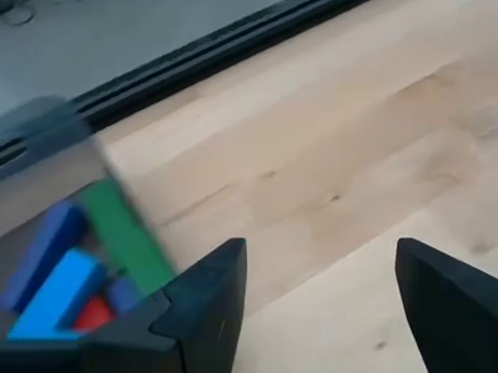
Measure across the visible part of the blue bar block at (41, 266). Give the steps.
Actual size ≈ 7.4 cm
Edge pixels: (16, 311), (75, 206)
Size in pixels = √((75 − 16)² + (311 − 206)²) = 120 px
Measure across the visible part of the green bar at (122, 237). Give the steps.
Actual size ≈ 2.7 cm
Edge pixels: (106, 250), (141, 224)
Size in pixels = √((141 − 106)² + (250 − 224)²) = 44 px
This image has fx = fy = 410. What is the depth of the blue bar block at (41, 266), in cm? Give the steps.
Distance = focal length × actual size ÷ size in pixels = 410 × 7.4 ÷ 120 = 25.3 cm
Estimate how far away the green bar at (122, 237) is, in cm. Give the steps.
Distance = focal length × actual size ÷ size in pixels = 410 × 2.7 ÷ 44 = 25.2 cm
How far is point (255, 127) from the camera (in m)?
0.331
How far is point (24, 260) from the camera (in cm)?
25.9
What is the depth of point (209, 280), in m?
0.079
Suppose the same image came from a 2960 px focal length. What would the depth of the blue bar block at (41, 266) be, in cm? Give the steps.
Distance = focal length × actual size ÷ size in pixels = 2960 × 7.4 ÷ 120 = 182.5 cm
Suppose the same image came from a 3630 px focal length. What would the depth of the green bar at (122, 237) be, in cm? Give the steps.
Distance = focal length × actual size ÷ size in pixels = 3630 × 2.7 ÷ 44 = 222.8 cm
